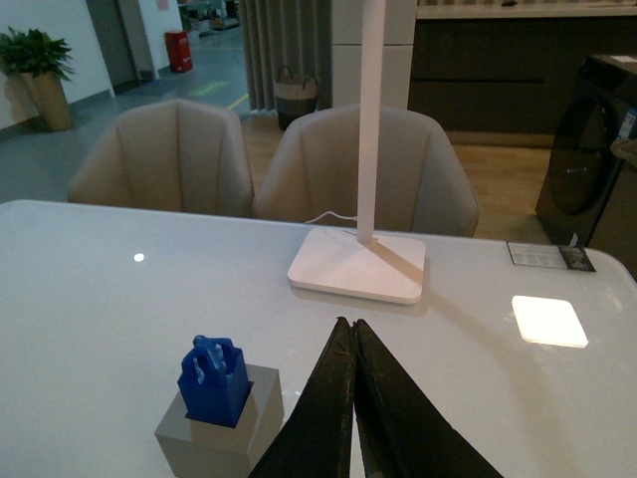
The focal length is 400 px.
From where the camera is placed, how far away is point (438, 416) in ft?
0.219

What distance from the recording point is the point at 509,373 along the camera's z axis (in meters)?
0.497

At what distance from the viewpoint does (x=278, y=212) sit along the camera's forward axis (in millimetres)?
896

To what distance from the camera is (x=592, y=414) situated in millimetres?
448

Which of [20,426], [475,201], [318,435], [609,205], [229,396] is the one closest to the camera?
[318,435]

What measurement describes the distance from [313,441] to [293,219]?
87.0 centimetres

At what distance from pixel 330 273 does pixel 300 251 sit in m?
0.083

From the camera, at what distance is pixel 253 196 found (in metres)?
0.933

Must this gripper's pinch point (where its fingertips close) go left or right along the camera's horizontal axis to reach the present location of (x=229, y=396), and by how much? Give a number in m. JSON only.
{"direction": "left", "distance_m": 0.080}

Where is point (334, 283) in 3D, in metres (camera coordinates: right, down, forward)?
(0.025, 0.061, 0.619)

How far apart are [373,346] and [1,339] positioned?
678mm

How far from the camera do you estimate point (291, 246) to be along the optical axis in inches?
29.73

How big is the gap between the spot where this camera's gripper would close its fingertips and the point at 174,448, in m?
0.321

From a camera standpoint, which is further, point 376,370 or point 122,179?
point 122,179

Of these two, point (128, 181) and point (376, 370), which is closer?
point (376, 370)

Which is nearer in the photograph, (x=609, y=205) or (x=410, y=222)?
(x=410, y=222)

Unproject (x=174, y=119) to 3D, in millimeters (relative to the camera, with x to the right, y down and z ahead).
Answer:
(-361, -313, 989)

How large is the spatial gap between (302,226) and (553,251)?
47.4 cm

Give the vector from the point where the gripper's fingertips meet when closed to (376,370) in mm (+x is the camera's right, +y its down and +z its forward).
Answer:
(4, 3, -21)

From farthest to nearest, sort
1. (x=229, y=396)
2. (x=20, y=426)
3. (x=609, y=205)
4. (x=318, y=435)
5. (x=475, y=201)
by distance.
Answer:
1. (x=609, y=205)
2. (x=475, y=201)
3. (x=20, y=426)
4. (x=229, y=396)
5. (x=318, y=435)

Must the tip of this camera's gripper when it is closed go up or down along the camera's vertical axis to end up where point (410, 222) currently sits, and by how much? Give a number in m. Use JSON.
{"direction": "up", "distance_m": 0.072}

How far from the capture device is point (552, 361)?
1.678 feet

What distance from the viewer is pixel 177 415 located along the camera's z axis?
352mm

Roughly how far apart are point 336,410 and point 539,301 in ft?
2.087

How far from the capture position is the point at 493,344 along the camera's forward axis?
539mm

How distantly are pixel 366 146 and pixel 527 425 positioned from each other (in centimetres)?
41.4

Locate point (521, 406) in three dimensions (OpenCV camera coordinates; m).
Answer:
(0.236, 0.190, 0.458)
